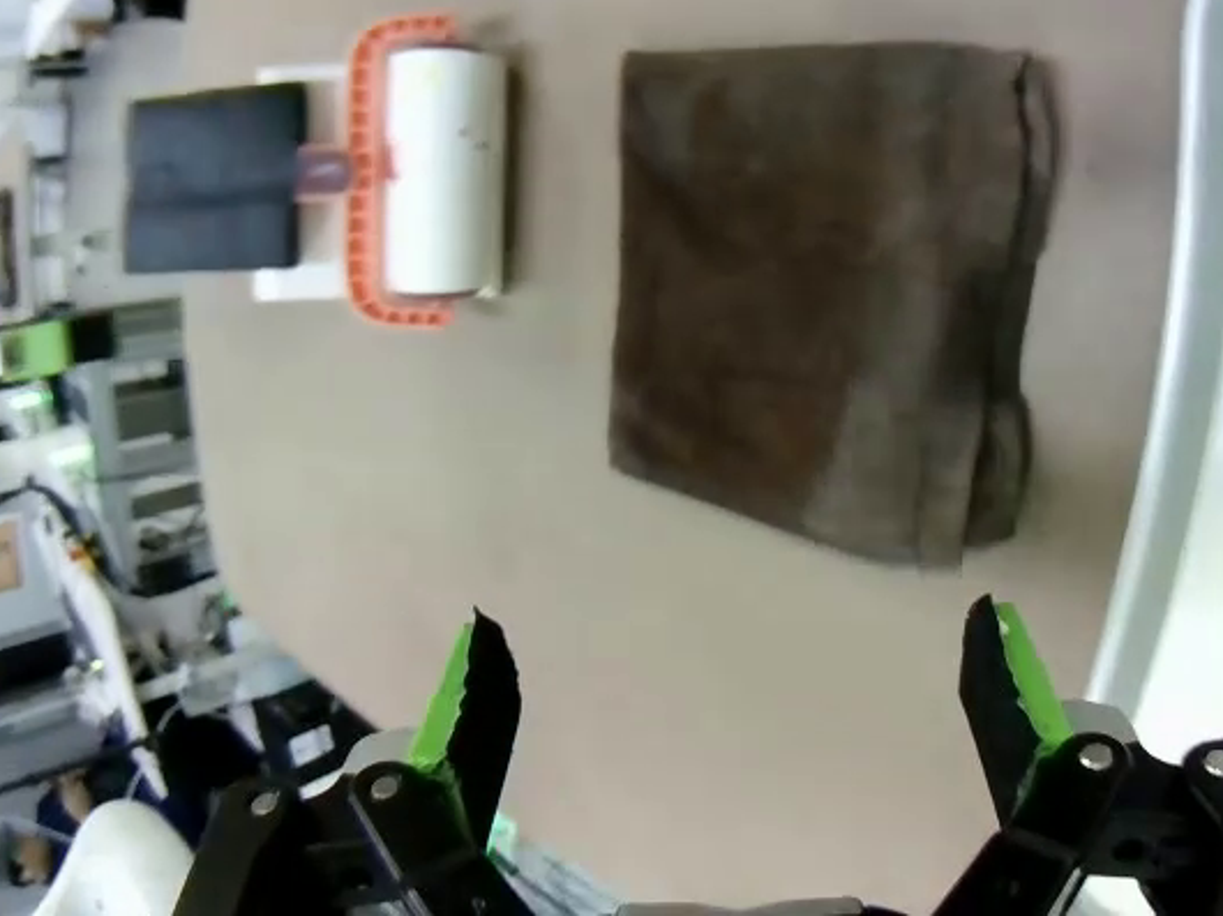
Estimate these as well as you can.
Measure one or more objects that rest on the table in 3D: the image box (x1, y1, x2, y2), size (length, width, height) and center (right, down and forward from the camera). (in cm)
- brown folded cloth: [609, 44, 1055, 565]; [16.2, 16.0, 2.2]; [6.2, -5.4, 26.7] cm

